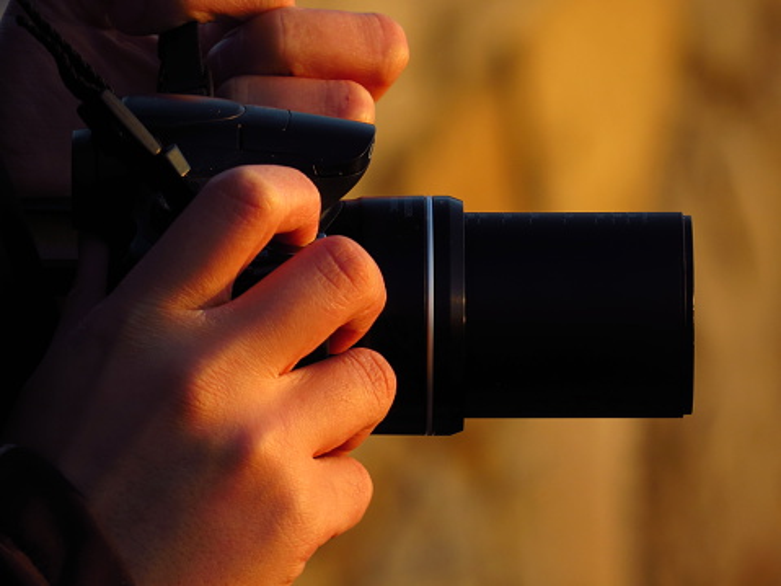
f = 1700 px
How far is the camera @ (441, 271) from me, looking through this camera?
Roughly 46.6 cm from the viewpoint.
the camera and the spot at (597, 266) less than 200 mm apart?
no
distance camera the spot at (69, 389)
39.7 cm, roughly.
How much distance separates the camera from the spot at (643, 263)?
Looks like 46.4 cm.
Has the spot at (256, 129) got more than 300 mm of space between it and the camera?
yes
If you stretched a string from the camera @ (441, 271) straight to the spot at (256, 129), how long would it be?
Approximately 6.4 cm.
